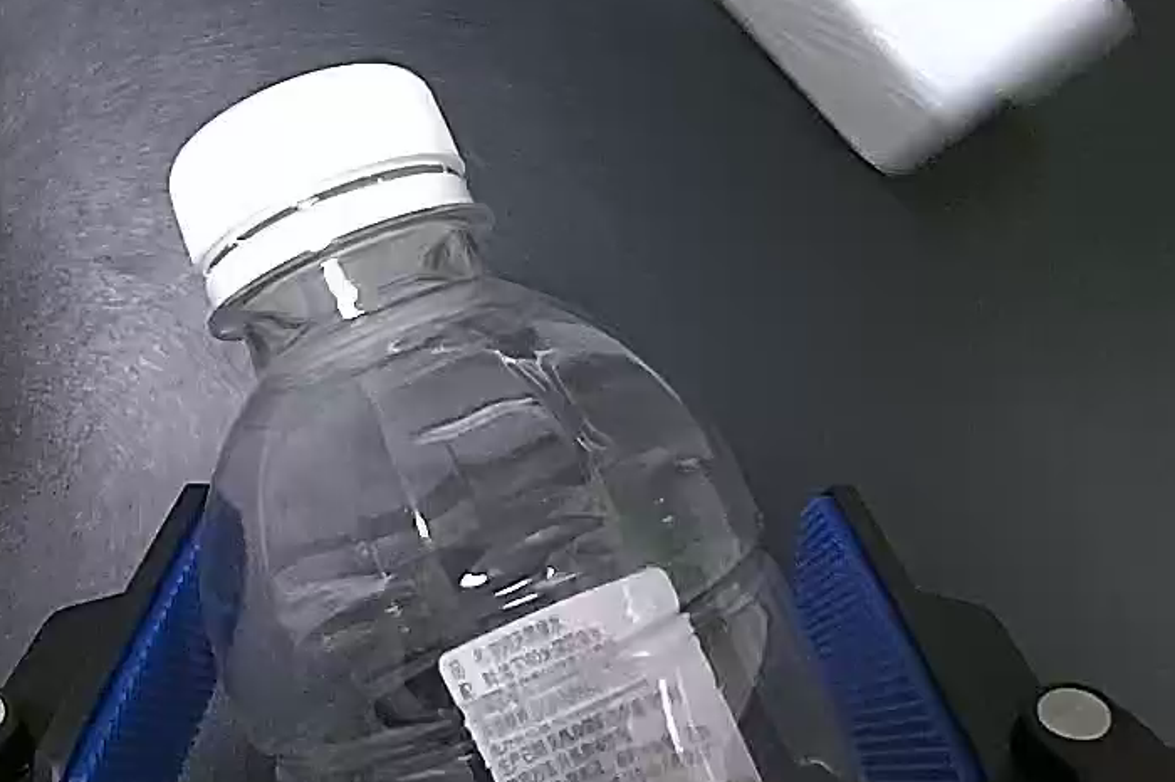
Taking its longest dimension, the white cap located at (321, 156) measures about 3.2 centimetres.
